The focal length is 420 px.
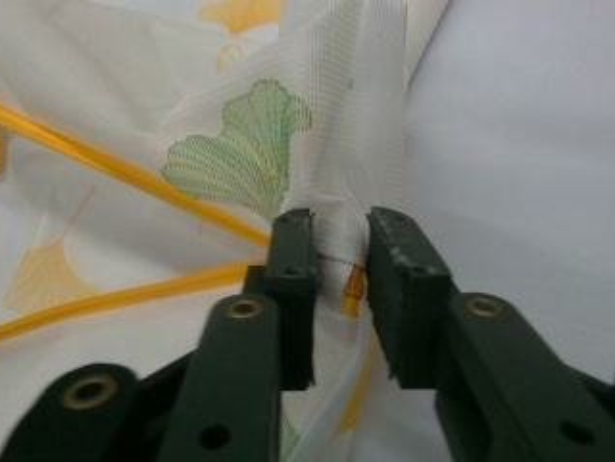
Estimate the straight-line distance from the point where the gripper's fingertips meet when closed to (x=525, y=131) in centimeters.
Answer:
8.0

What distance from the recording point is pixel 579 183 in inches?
4.99

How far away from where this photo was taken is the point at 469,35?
167 mm

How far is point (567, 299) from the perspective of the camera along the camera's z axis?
4.47 inches

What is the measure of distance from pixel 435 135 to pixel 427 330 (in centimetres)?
9.7

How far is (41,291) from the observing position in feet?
0.585

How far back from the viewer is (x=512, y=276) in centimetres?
12.1

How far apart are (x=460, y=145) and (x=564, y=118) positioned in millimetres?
35

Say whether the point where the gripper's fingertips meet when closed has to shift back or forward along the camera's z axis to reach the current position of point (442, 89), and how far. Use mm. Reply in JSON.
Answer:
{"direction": "forward", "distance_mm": 47}

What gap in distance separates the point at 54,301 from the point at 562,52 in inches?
8.67

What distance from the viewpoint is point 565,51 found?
5.90 inches

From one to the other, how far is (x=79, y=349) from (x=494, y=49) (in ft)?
0.640

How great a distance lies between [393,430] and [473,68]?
0.435ft

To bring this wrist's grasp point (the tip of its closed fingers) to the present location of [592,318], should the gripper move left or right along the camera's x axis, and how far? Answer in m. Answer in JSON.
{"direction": "right", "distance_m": 0.065}

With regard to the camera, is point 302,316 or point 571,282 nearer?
point 302,316

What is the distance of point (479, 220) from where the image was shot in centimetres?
13.2

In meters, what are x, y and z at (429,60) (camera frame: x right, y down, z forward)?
(0.050, -0.069, 0.168)

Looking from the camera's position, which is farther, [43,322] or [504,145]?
[43,322]

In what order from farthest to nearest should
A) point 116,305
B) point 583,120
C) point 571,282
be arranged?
point 116,305 → point 583,120 → point 571,282

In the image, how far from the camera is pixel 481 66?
0.159 meters

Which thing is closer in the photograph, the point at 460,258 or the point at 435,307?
the point at 435,307

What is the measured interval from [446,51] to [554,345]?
0.390ft

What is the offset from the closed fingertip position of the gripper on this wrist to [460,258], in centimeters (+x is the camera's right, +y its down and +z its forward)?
(3.6, 0.2, 1.6)

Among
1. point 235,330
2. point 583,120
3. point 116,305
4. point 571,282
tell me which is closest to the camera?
point 235,330

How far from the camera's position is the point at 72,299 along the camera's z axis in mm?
171

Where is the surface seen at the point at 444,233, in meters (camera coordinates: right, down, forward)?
(0.044, 0.001, 0.133)

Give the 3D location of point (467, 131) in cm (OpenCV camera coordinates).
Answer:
(5.7, -3.5, 14.7)
